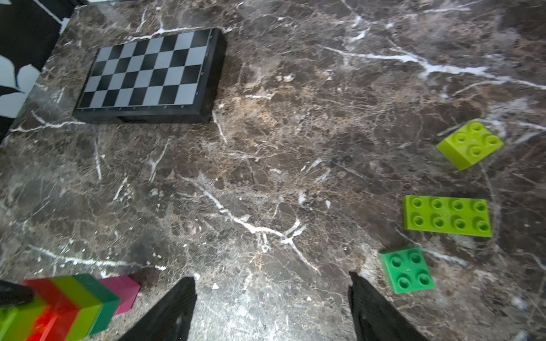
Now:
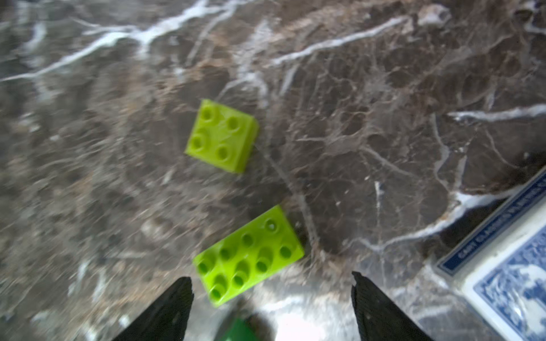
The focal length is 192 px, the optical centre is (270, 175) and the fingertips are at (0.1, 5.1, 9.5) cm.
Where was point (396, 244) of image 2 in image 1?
out of view
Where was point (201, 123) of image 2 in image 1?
[468, 129]
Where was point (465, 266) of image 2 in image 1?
out of view
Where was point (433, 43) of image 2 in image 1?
out of view
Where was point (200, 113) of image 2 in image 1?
[471, 124]
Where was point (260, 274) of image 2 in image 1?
[455, 229]
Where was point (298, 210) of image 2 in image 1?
[491, 212]
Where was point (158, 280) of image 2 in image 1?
[364, 195]
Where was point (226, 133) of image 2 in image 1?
[484, 143]
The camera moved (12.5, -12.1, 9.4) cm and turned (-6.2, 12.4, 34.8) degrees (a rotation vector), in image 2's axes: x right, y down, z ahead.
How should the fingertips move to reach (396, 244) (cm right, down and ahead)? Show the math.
Same point in image 1: out of view, so can't triangulate
Depth ≈ 11.3 cm
Right of the camera ≈ 7.5 cm
Down from the camera ≈ 3.8 cm
From the fingertips = (right, down, depth) - fingertips = (7.5, 3.8, 11.3) - (0.1, 5.1, 9.5) = (7.4, -1.3, 1.8) cm
Between the fingers? no
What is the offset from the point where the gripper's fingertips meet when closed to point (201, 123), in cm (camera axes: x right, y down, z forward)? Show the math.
Same point in image 1: (468, 129)
Lens distortion: small
Corrected for the turn = (468, 129) rotated by (6.2, -12.4, -34.8) degrees = (350, 32)
Disparity in x = 350 - 201 = 149 px
Pixels from centre = 350 - 270 = 80 px
Depth = (focal length · move right - pixels from centre · move ahead) / disparity = (192 · 12.5 - 80 · 9.4) / 149 = (2400 - 752) / 149 = 1648 / 149 = 11.1 cm
Right of the camera ≈ -4.0 cm
Down from the camera ≈ -2.8 cm
From the fingertips = (right, down, depth) - fingertips = (-4.0, -2.8, 11.1) - (0.1, 5.1, 9.5) = (-4.1, -7.9, 1.6) cm
Between the fingers? no
